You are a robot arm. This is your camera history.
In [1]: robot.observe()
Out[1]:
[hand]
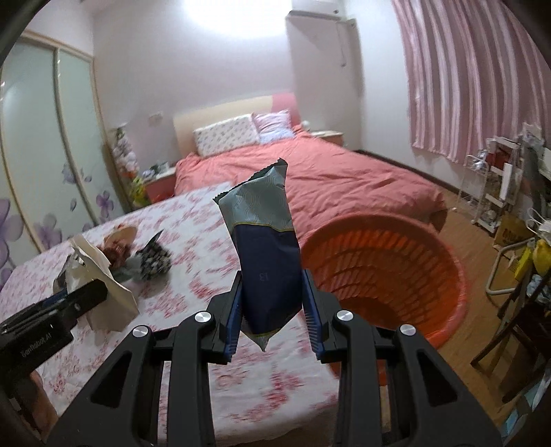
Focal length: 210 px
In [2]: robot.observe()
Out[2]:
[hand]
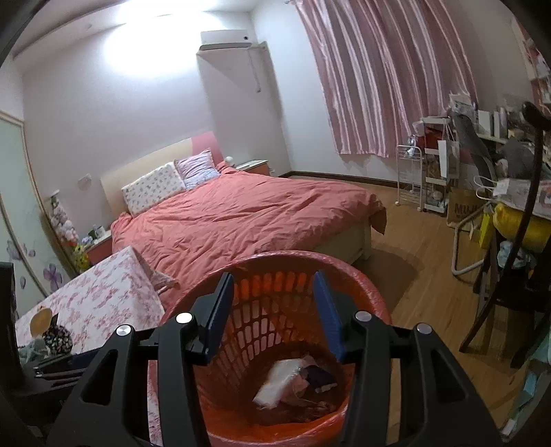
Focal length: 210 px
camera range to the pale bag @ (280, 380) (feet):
1
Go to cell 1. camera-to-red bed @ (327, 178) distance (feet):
4
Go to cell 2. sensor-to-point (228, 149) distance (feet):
8
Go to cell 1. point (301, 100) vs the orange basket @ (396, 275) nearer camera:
orange basket @ (396, 275)
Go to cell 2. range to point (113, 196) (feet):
6
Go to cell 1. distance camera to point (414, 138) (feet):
6
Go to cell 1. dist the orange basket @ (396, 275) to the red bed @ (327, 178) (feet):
3
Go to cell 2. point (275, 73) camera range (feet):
8
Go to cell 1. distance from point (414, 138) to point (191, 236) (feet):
8
